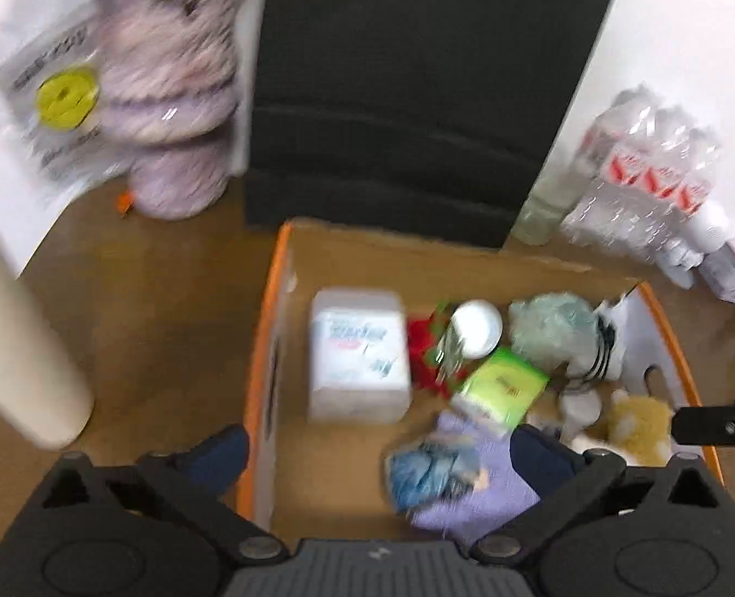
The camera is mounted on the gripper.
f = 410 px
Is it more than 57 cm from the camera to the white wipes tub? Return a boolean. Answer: false
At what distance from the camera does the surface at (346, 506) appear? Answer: ~23.0 cm
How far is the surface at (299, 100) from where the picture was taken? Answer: ~29.8 cm
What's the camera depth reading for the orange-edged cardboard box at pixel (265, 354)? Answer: ~21.7 cm
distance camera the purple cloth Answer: ~21.8 cm
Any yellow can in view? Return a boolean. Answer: false
